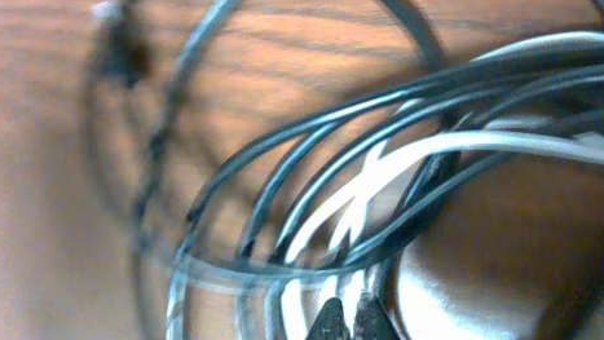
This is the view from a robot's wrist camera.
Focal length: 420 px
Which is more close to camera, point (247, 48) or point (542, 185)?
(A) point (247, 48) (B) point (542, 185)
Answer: B
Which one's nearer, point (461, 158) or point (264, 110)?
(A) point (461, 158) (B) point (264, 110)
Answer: A
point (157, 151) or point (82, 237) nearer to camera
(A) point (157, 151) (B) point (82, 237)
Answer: A
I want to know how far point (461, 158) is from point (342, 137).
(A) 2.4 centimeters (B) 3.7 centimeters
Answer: B
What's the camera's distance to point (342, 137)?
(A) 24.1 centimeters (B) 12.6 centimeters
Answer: B
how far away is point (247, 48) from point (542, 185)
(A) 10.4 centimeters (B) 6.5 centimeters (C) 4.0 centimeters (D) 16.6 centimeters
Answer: A
